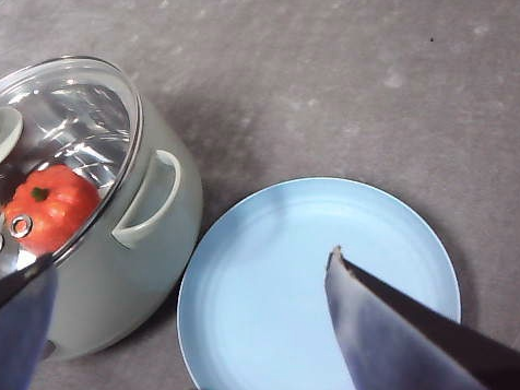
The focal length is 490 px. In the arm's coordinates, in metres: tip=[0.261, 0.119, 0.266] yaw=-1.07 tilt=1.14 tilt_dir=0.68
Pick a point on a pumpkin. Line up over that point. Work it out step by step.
Pumpkin: at (50, 207)
Spot straight below the gripper: below the image
Error right in the image ≈ -0.177 m
Error up in the image ≈ 0.173 m
Image right, in the arm's axes = (cos(yaw), sin(yaw)) = (cos(-1.07), sin(-1.07)) = (0.480, -0.877)
Image up, in the arm's axes = (-sin(yaw), cos(yaw)) = (0.877, 0.480)
Move = error right × image right + error up × image up = -0.177 × (0.480, -0.877) + 0.173 × (0.877, 0.480) = (0.067, 0.238) m
Goal = tip + move = (0.261, 0.119) + (0.067, 0.238) = (0.328, 0.357) m
Distance to move = √(0.067² + 0.238²) = 0.247 m
Lined up before moving (within 0.02 m)? 0.247 ≥ 0.02, so no
